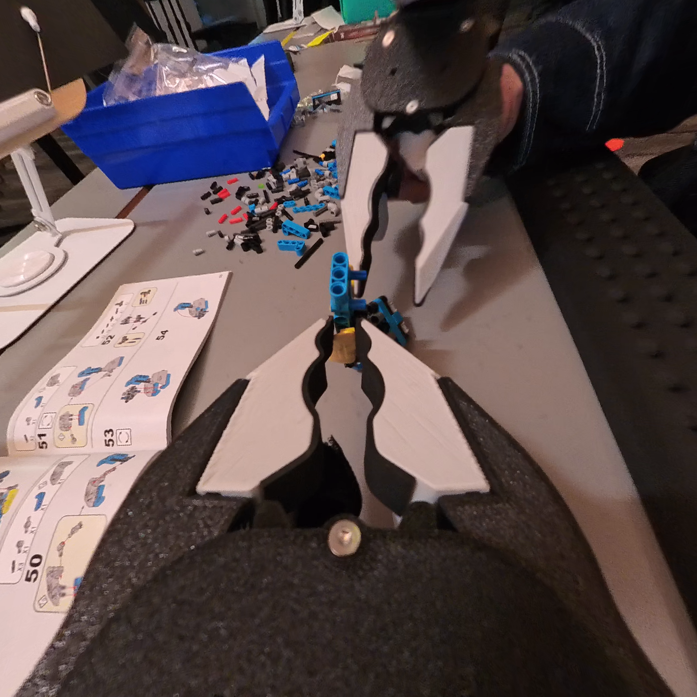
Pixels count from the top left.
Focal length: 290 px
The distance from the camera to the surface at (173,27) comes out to 3.104m.
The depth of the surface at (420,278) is 0.186m.
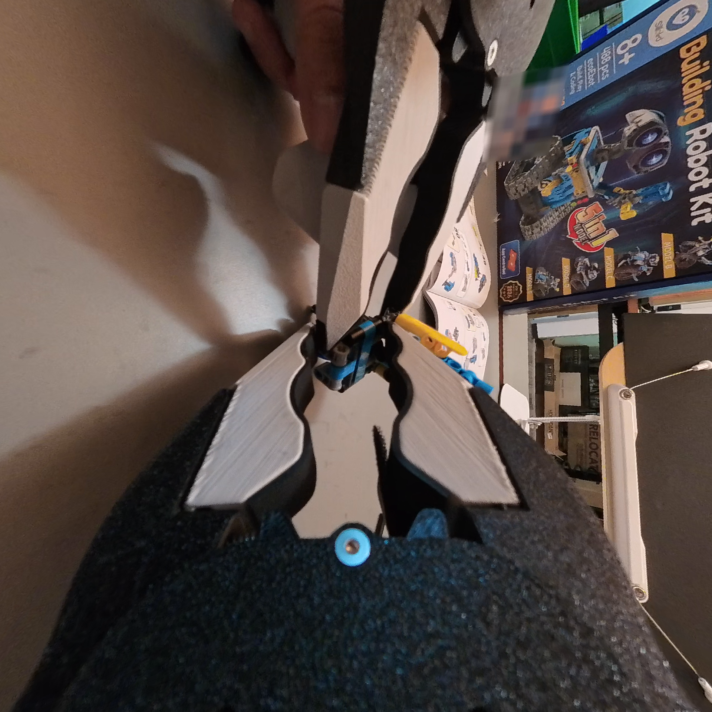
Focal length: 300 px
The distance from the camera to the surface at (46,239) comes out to 0.096m.
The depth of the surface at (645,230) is 0.329m.
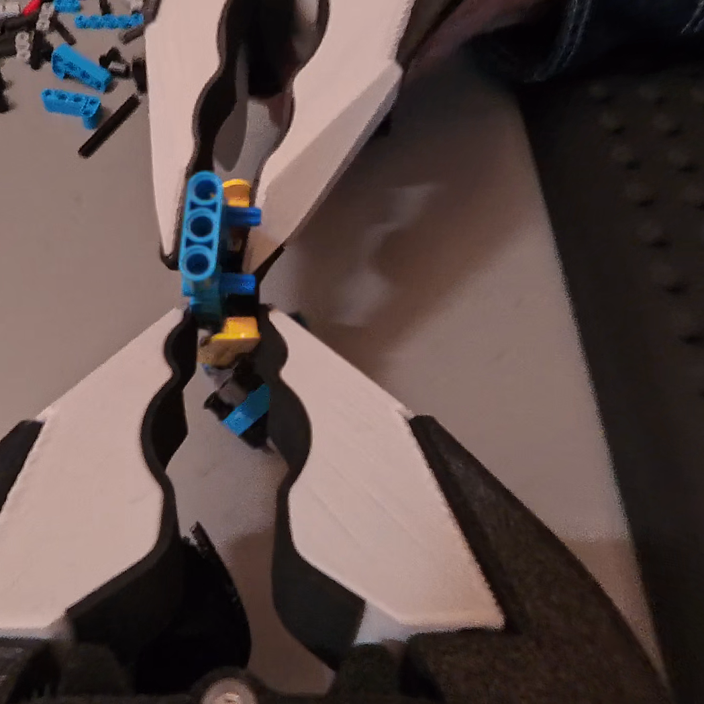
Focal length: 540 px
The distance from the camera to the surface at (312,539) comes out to 0.073m.
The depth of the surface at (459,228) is 0.261m.
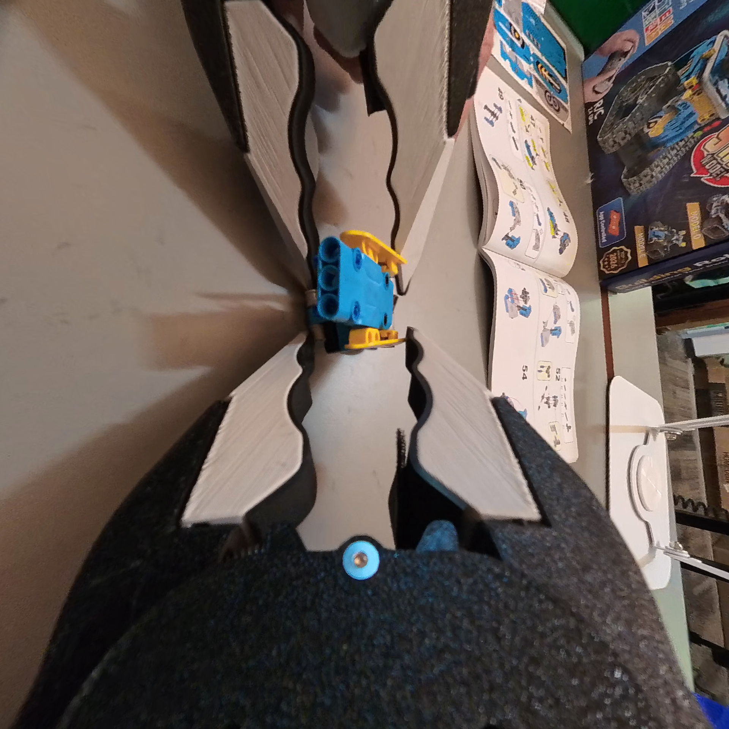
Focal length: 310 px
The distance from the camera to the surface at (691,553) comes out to 2.286m.
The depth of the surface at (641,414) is 0.383m.
